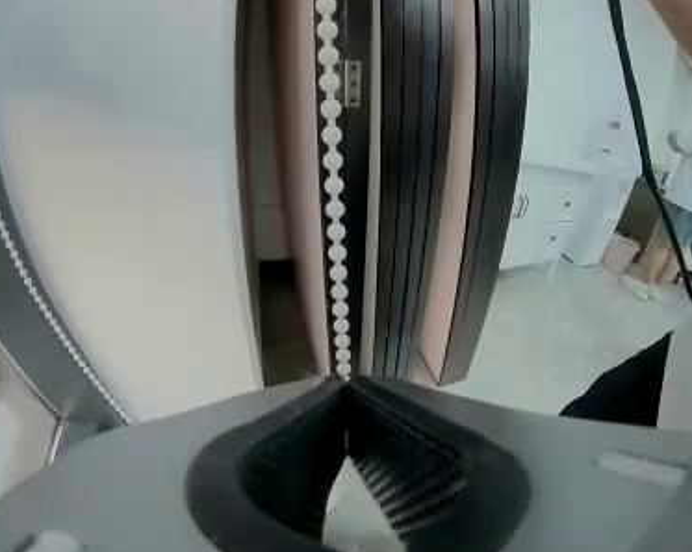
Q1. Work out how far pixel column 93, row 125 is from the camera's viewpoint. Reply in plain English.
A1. From the lens, pixel column 93, row 125 is about 6.9 in away.

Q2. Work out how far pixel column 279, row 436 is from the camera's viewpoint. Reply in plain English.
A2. From the lens, pixel column 279, row 436 is about 2.7 in away.

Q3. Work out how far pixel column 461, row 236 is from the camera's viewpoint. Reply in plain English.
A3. From the lens, pixel column 461, row 236 is about 22.5 in away.

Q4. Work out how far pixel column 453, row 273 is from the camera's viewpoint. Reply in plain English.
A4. From the lens, pixel column 453, row 273 is about 25.2 in away.

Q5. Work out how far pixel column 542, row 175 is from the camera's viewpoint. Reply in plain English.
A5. From the lens, pixel column 542, row 175 is about 41.3 in away.

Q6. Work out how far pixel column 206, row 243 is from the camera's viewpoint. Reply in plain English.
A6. From the lens, pixel column 206, row 243 is about 11.1 in away.

